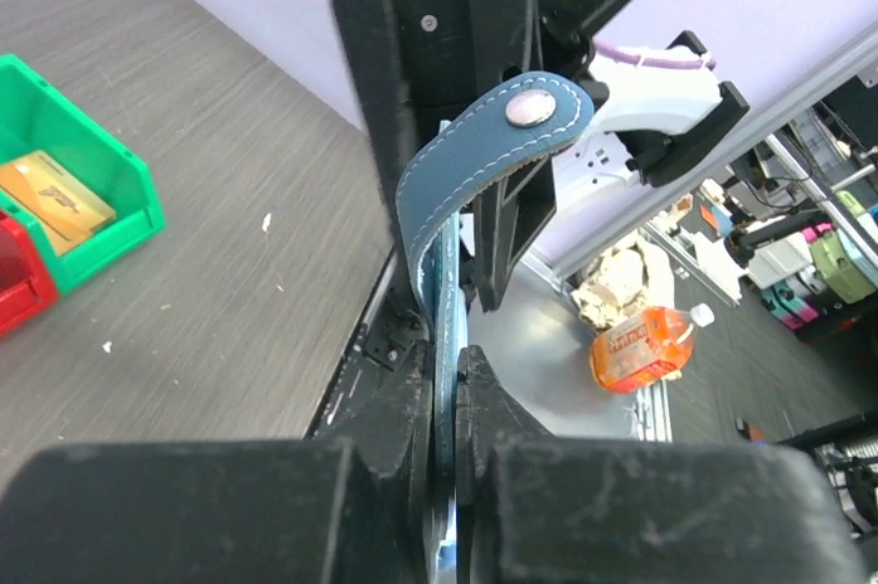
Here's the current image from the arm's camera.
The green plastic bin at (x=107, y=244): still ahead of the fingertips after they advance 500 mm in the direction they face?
nope

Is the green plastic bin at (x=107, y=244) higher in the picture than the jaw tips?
yep

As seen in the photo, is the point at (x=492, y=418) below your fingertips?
yep

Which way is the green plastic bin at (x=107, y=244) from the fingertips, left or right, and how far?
295 mm to the left

